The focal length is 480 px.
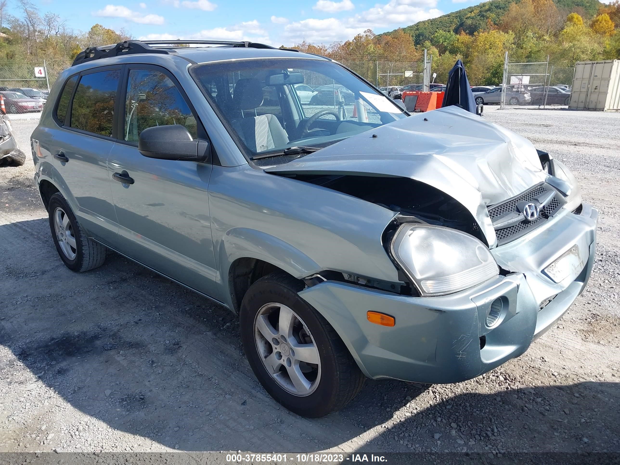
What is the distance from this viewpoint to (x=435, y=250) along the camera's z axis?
206 cm

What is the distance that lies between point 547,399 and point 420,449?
0.83 metres

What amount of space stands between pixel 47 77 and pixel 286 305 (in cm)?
2965

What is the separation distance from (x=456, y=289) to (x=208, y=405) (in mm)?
1608

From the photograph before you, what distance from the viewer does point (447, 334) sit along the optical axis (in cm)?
194

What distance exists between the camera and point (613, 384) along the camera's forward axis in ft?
8.88

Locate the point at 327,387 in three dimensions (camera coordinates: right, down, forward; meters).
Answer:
(0.09, 0.77, 2.36)

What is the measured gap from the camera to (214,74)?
3.08 m

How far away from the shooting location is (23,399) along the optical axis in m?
2.90

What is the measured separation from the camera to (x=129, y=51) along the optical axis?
12.7 ft

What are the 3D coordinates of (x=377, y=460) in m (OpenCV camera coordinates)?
(0.33, 1.10, 2.31)

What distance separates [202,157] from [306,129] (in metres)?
0.78

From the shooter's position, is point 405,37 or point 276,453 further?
point 405,37

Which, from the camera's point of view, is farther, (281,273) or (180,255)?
(180,255)

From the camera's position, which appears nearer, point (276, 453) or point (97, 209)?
point (276, 453)

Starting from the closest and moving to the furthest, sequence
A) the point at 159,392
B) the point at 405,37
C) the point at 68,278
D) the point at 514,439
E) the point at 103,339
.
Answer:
the point at 514,439 < the point at 159,392 < the point at 103,339 < the point at 68,278 < the point at 405,37

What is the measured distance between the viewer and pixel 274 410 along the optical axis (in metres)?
2.69

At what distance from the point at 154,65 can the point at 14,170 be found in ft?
28.0

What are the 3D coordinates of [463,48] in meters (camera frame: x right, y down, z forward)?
(22.67, -27.06, 70.25)

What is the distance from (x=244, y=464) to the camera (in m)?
2.35

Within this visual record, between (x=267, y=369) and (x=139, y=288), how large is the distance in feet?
6.89

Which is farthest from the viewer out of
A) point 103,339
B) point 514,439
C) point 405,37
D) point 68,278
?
point 405,37

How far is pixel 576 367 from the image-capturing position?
288 centimetres
